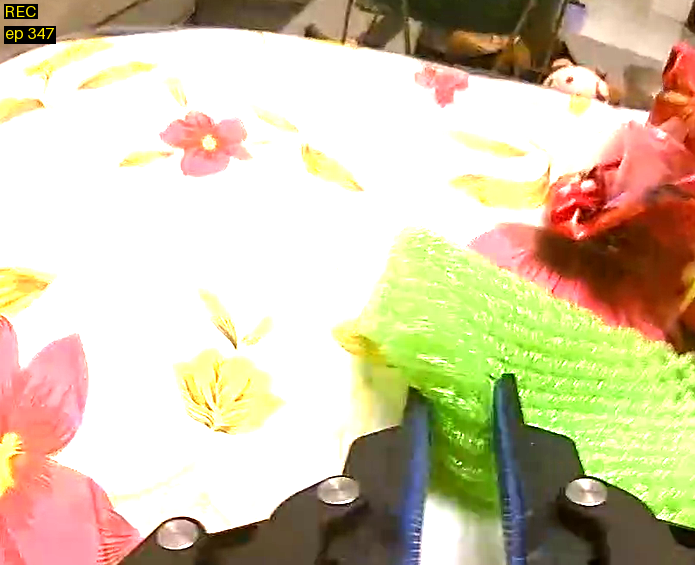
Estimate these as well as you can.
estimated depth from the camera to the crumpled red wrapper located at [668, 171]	148 mm
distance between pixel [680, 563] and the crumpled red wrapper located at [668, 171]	135 mm
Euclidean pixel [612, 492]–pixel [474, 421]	40 mm
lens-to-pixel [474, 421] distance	107 mm
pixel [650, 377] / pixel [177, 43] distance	263 mm
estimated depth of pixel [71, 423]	109 mm
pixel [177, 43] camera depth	249 mm
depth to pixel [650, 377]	123 mm
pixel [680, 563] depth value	57 mm
